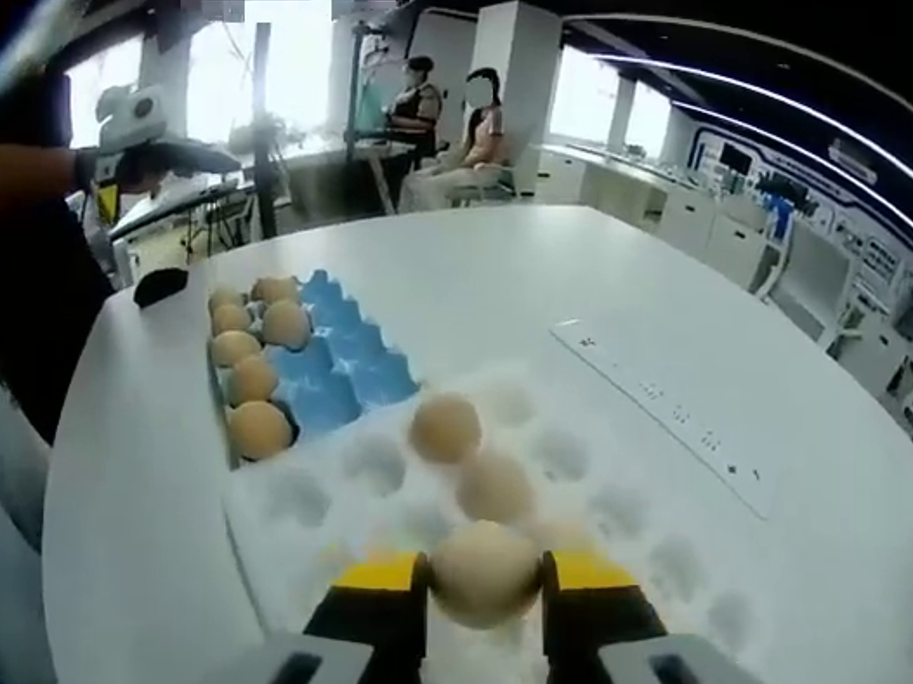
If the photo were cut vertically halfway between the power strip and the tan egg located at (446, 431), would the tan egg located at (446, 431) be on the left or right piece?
left
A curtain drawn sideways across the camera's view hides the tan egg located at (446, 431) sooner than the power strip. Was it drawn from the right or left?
left
